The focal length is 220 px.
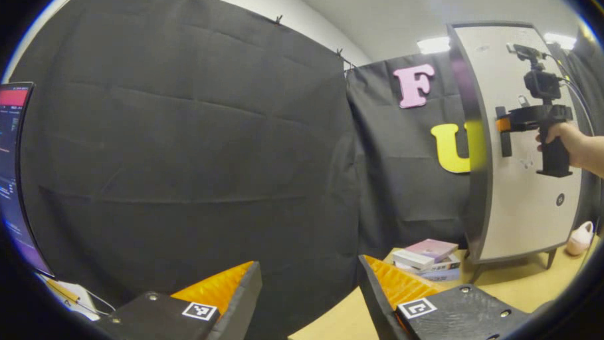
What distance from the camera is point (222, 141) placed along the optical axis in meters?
0.770

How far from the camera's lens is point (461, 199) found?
0.931m

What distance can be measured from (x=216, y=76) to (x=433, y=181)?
127.0cm

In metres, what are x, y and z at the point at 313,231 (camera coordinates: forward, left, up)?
(1.089, -0.063, -0.376)

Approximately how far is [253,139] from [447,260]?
3.242 ft

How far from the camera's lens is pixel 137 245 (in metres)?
0.497

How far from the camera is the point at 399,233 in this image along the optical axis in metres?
1.131

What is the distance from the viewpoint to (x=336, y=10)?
2168mm

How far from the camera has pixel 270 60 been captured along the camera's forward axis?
965mm

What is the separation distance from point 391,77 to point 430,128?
54.3 cm

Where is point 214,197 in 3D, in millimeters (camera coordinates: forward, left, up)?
(729, 321, -120)

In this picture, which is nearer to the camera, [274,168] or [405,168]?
[274,168]

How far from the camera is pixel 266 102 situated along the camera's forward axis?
3.069 feet

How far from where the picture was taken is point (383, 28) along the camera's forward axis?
7.886ft

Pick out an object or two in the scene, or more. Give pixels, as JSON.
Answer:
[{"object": "closed cabinet door", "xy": [533, 187]}, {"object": "table", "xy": [343, 327]}]

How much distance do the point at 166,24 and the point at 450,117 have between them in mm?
1607

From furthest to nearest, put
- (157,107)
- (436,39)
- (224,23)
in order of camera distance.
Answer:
(436,39) → (224,23) → (157,107)

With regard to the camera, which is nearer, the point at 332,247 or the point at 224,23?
the point at 224,23
